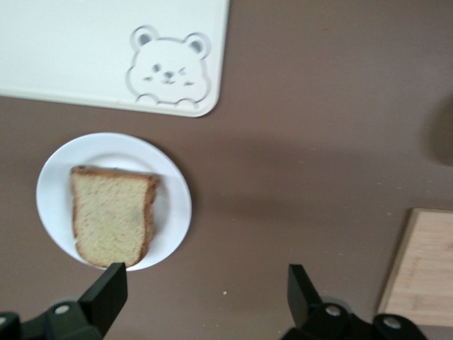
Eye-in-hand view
**Question:** Seen from my wrist camera, is the white plate near (x=104, y=149) above or below my line, and how far, in m? Leave out the unit. Use signs: + is up.
**Answer:** 0.06

**Question:** Relative to my gripper, is the cream bear-print tray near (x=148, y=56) on the left or the right?
**Answer:** left

**Question:** Is the white plate near (x=104, y=149) on the gripper's right or left side?
**Answer:** left

**Question:** Figure out whether the bread slice lies left or right of the hand.
**Answer:** left

**Question:** In the wrist camera's image, what's the vertical gap between the cream bear-print tray and the gripper's pointing direction, in m? Leave out the unit. Positive means up.
**Answer:** 0.19

